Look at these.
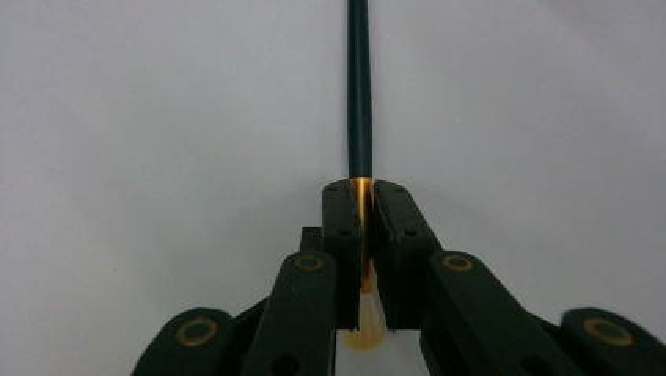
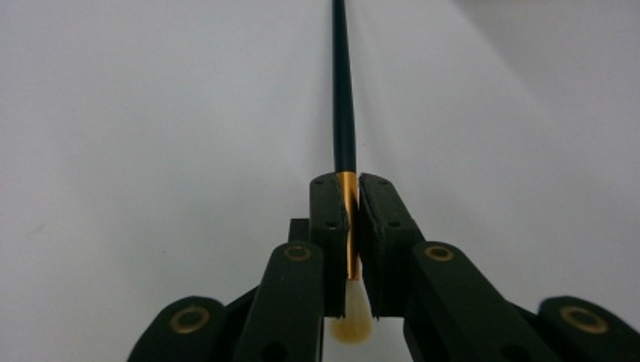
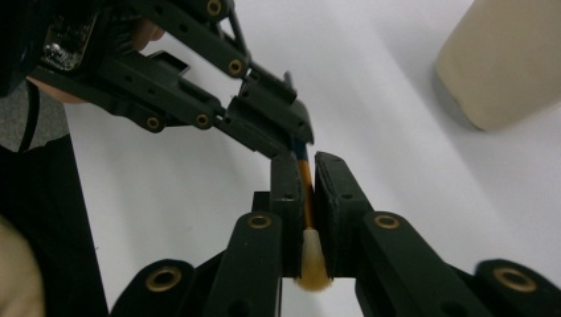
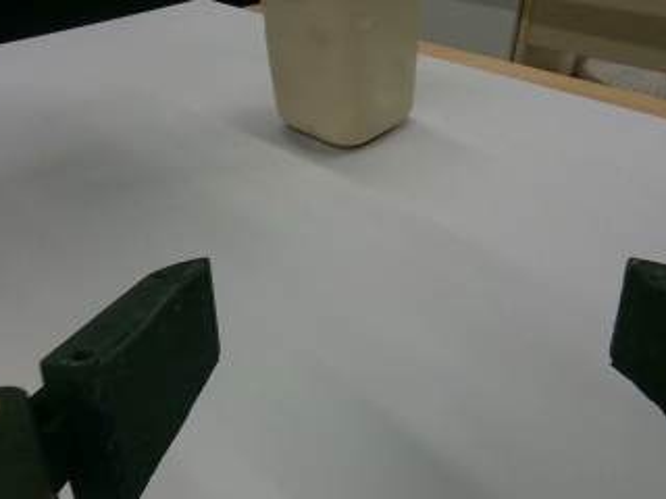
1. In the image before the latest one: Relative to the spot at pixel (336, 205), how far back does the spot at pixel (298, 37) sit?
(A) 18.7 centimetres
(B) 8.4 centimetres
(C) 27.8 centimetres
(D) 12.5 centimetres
(A)
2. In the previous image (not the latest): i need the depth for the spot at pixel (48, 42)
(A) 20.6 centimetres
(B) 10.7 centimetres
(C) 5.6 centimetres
(B)
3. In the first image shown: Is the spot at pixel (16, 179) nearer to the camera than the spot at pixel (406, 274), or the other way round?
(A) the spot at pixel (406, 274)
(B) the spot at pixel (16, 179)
(A)
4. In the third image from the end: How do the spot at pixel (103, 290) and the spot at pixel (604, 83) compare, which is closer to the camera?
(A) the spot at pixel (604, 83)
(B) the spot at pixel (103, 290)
(B)
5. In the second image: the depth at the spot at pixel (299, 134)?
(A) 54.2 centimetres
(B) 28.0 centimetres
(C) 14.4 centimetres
(C)
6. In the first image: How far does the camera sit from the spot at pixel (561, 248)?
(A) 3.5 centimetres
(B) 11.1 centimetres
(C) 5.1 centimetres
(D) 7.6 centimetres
(B)
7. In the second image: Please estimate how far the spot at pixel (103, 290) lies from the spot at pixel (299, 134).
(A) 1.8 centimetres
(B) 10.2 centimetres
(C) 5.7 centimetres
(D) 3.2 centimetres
(B)
